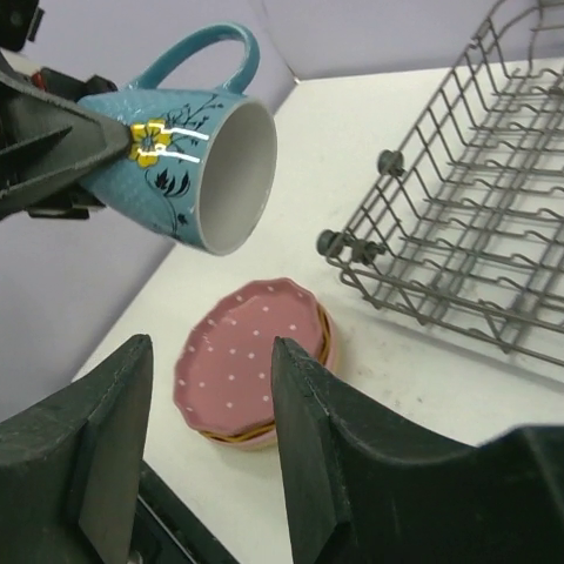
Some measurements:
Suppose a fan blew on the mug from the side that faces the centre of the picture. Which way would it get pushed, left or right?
Left
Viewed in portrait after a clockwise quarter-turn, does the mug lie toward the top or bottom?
Top
